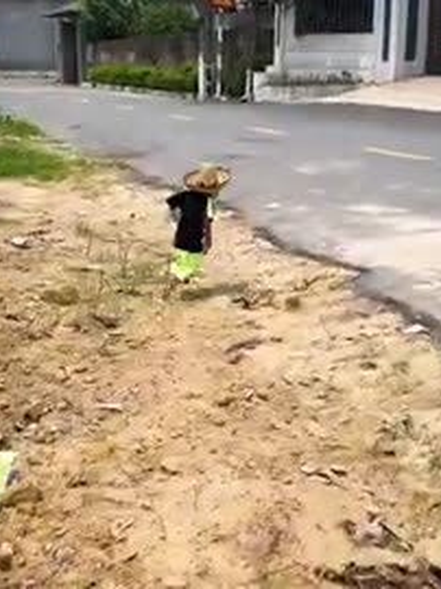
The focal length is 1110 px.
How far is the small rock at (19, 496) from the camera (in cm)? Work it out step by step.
Edges: (1, 502), (43, 493)
Physical size ≈ 13.4 cm
Size in pixels = √((43 - 1)² + (502 - 493)²) = 43 px
Distance from the camera = focal length · physical size / size in pixels = 1110 · 13.4 / 43 = 345.9 cm
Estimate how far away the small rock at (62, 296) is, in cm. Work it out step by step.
Edges: (41, 298), (78, 292)
Physical size ≈ 19.5 cm
Size in pixels = √((78 - 41)² + (298 - 292)²) = 37 px
Distance from the camera = focal length · physical size / size in pixels = 1110 · 19.5 / 37 = 585.0 cm
